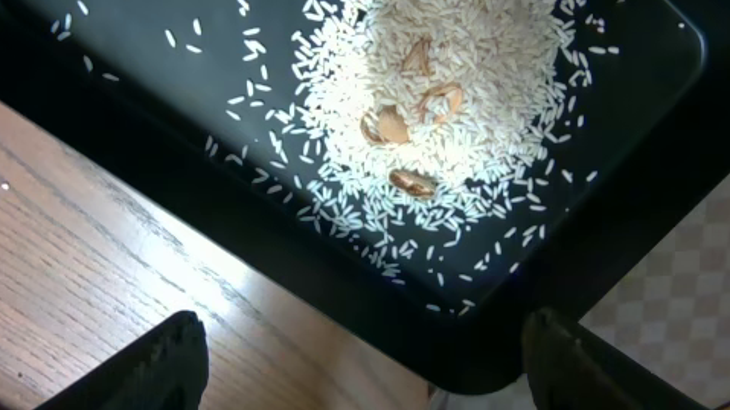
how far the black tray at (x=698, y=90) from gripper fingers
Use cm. It's 18.8 cm.
